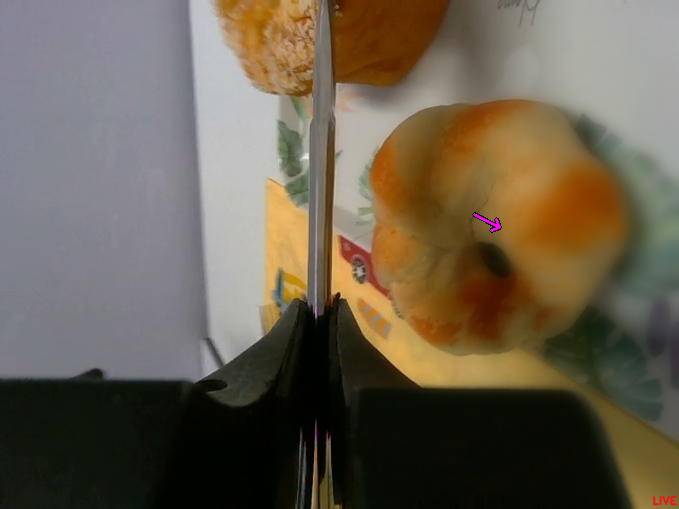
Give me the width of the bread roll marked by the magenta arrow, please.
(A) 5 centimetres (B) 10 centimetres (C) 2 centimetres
(B) 10 centimetres
